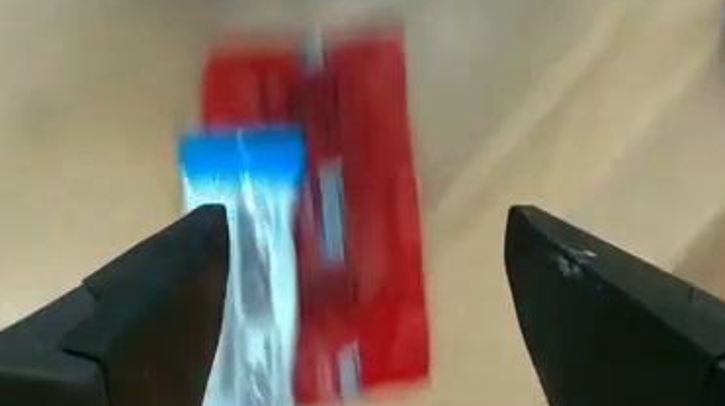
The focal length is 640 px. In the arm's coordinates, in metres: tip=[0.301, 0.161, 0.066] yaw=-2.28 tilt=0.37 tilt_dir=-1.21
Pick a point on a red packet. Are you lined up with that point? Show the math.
Red packet: at (327, 86)
Spot straight below the gripper: (308, 190)
Error right in the image ≈ 0.006 m
Error up in the image ≈ 0.029 m
Image right, in the arm's axes = (cos(yaw), sin(yaw)) = (cos(-2.28), sin(-2.28)) = (-0.651, -0.759)
Image up, in the arm's axes = (-sin(yaw), cos(yaw)) = (0.759, -0.651)
Move = error right × image right + error up × image up = 0.006 × (-0.651, -0.759) + 0.029 × (0.759, -0.651) = (0.018, -0.023) m
New position = tip + move = (0.301, 0.161) + (0.018, -0.023) = (0.319, 0.138) m
Distance to move = √(0.018² + (-0.023)²) = 0.029 m
Lined up (within 0.02 m)? 0.029 ≥ 0.02, so no
